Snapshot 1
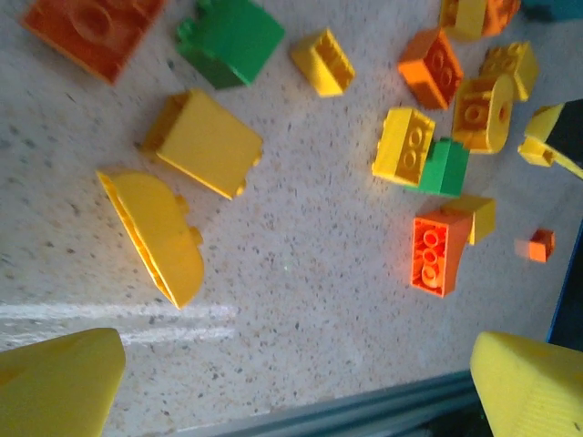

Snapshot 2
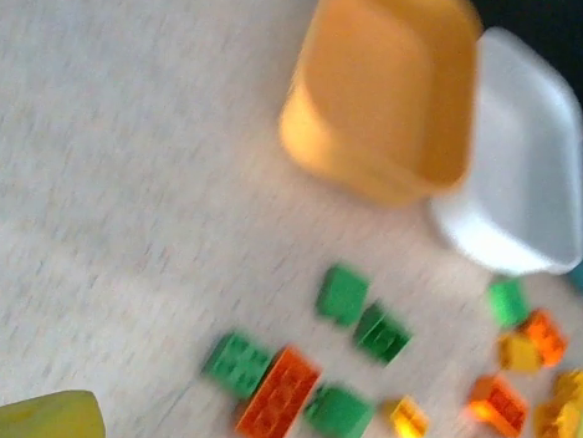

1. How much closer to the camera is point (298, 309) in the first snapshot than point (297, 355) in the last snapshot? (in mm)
79
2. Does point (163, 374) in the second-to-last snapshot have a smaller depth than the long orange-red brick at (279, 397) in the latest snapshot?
Yes
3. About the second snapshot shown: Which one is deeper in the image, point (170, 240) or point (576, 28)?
point (576, 28)
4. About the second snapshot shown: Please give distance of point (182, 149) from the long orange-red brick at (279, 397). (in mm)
186
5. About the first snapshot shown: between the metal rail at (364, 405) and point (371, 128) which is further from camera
metal rail at (364, 405)
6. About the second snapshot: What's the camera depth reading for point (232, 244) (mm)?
352
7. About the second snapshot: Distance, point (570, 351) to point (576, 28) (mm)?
376
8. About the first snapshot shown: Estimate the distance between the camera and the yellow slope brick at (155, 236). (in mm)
141
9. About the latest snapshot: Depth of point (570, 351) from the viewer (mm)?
486
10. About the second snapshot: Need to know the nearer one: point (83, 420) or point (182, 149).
point (83, 420)
